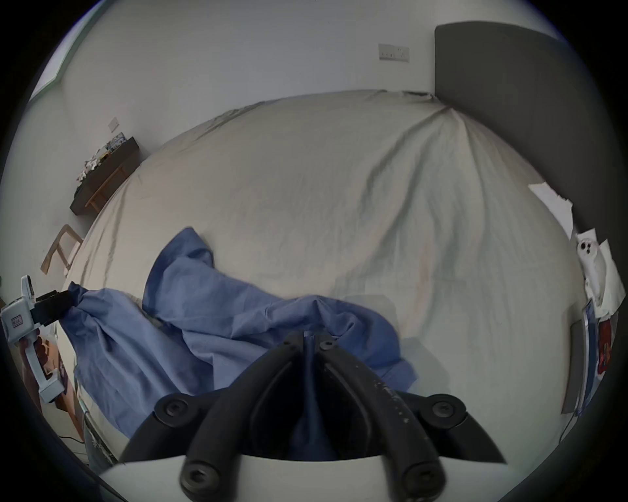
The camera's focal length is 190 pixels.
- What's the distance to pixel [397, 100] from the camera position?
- 22.8 inches.
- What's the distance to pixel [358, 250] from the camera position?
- 7.5 inches.
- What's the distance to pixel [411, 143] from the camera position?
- 12.1 inches.
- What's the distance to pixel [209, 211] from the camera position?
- 10.9 inches.
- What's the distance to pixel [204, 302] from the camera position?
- 6.4 inches.
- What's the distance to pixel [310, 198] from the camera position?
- 9.8 inches.
